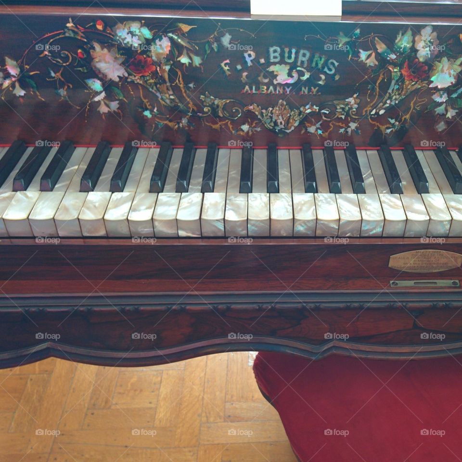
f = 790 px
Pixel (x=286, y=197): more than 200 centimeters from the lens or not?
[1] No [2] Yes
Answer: [1] No
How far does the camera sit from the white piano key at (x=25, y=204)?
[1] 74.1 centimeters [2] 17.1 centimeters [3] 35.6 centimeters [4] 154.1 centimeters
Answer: [1] 74.1 centimeters
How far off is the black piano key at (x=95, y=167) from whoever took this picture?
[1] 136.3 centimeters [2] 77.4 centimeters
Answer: [2] 77.4 centimeters
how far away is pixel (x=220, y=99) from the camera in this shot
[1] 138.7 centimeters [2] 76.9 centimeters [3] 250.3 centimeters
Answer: [2] 76.9 centimeters
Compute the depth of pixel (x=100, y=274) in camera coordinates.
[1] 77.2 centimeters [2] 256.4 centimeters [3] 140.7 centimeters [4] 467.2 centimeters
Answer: [1] 77.2 centimeters
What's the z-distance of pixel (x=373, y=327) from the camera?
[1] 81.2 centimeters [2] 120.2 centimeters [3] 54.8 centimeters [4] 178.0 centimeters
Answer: [1] 81.2 centimeters
